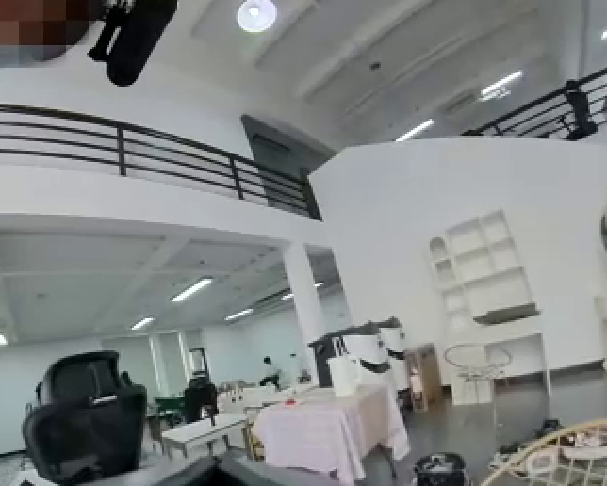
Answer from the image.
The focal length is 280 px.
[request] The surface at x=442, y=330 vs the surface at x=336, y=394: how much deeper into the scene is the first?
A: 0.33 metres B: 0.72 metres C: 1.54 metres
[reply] C: 1.54 metres
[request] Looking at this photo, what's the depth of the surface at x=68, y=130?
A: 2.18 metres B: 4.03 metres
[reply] A: 2.18 metres
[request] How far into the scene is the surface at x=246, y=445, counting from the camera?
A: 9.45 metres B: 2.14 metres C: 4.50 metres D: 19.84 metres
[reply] B: 2.14 metres
